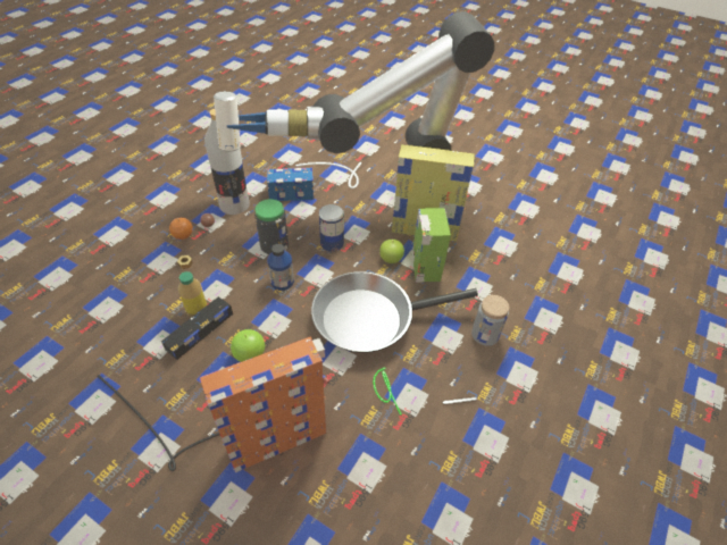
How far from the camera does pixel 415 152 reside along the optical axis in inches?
52.07

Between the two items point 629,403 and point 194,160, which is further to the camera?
point 194,160

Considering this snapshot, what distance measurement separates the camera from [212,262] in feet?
4.61

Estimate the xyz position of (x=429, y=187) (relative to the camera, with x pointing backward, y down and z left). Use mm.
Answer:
(-1363, -221, -174)

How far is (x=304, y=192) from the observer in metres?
1.56

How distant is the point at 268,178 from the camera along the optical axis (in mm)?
1533

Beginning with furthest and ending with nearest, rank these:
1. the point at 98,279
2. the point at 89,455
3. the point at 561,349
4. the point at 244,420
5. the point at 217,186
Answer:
the point at 217,186
the point at 98,279
the point at 561,349
the point at 89,455
the point at 244,420

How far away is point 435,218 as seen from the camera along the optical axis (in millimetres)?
1294

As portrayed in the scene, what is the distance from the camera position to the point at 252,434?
0.95m

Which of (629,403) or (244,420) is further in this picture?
(629,403)

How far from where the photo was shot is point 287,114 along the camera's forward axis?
127.4 cm

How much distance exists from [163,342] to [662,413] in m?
1.12

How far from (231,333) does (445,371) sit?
0.52 m

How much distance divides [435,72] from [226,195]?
0.66 metres

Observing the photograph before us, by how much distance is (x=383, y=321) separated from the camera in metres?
1.28

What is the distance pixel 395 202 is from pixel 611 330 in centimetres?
63.7

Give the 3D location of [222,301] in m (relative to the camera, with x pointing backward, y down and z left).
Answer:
(-1.271, 0.071, 0.344)
